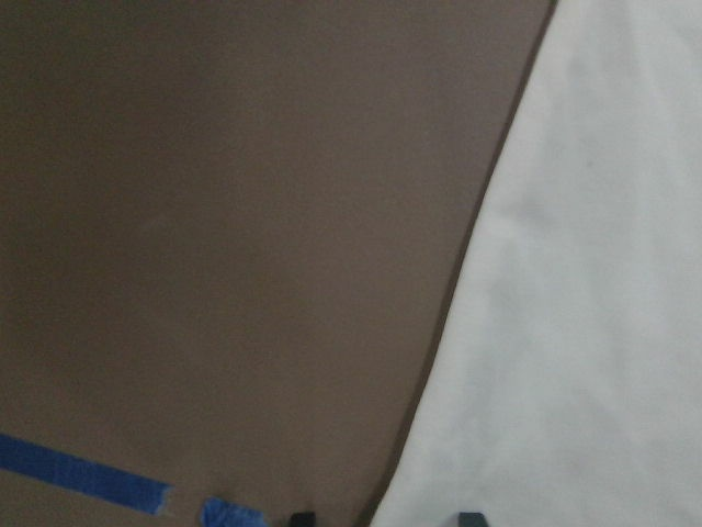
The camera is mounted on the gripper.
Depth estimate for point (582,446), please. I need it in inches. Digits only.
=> 5.9
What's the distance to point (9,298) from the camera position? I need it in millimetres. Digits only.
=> 146
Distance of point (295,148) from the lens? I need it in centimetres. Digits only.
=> 14.5
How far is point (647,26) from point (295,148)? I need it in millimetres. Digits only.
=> 106
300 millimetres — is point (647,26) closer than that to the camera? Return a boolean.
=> True
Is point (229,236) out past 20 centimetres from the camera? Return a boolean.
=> False
